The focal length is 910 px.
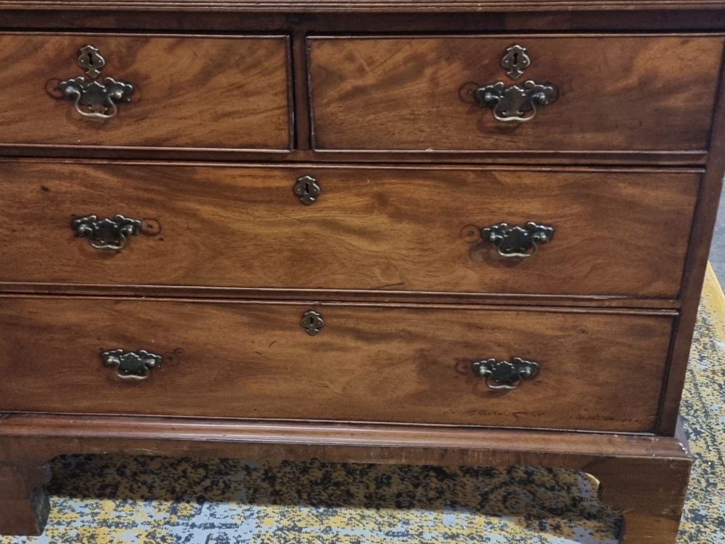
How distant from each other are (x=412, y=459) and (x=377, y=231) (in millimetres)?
403

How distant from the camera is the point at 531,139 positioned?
120 centimetres

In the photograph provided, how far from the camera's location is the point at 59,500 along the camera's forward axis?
5.35 ft

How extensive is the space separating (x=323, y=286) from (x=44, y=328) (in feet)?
1.45

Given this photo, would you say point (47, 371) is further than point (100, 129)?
Yes

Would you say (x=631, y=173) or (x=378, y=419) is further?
(x=378, y=419)

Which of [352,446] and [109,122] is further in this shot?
[352,446]

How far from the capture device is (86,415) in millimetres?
1479

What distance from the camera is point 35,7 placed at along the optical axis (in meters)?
1.12

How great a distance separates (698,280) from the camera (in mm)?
1279

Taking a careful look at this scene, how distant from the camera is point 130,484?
166 cm

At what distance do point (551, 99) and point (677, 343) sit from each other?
43 centimetres

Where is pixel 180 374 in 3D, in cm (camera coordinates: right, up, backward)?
(-29, -16, -144)

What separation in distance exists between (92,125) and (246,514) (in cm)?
74

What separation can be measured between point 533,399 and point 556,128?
1.47 ft

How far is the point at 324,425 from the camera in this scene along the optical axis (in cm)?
146

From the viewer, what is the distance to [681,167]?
1206 mm

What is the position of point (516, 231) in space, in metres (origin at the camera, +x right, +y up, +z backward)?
(0.21, 0.06, -1.26)

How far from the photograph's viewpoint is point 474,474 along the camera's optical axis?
1.67m

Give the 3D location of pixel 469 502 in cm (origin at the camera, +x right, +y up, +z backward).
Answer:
(19, -41, -161)

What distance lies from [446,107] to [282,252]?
32cm
